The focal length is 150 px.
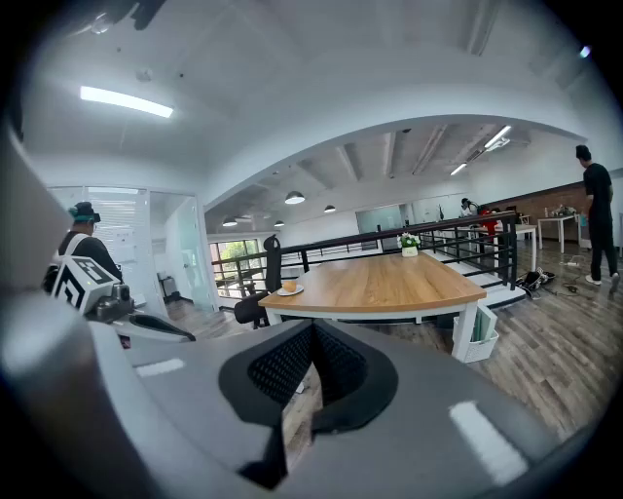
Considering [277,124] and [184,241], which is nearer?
[277,124]

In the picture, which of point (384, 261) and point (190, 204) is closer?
point (384, 261)

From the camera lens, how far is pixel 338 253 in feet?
22.090

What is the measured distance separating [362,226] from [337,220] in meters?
1.241

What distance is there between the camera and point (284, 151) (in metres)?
1.726

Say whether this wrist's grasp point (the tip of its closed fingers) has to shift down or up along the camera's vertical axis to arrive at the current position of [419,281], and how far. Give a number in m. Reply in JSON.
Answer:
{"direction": "down", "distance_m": 0.110}

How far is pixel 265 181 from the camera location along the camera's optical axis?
15.732 ft

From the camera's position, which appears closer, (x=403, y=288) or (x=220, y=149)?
(x=403, y=288)

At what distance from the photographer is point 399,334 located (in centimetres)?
115.5

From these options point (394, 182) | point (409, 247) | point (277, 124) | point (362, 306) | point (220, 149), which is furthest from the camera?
point (394, 182)

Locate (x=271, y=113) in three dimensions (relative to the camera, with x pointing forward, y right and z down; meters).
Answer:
(1.737, -0.638, -2.014)

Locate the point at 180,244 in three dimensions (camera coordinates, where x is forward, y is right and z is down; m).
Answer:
(2.827, -3.190, -0.044)

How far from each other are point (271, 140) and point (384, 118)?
4.934 ft

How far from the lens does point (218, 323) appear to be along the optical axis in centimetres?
198.7

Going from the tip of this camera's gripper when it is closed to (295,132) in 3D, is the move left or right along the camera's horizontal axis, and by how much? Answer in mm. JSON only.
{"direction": "left", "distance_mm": 225}

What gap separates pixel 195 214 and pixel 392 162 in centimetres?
629.7

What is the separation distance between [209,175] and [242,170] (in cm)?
112.3

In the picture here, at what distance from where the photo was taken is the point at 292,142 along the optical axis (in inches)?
65.74

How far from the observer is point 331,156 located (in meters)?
4.233

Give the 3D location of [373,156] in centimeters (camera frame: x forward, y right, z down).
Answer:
(440.7, 208.1, -309.5)

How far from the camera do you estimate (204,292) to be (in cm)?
256.7

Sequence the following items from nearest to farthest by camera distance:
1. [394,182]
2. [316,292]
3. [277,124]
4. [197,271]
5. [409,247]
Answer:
[316,292], [409,247], [277,124], [197,271], [394,182]

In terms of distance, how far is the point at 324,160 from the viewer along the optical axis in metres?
4.423

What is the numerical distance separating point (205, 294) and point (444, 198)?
8.445m

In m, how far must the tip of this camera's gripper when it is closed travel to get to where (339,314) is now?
0.514

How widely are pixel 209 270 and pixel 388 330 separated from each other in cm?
311.7

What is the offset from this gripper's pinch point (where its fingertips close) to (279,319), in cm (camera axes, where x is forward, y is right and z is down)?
(65.0, -17.8, 35.4)
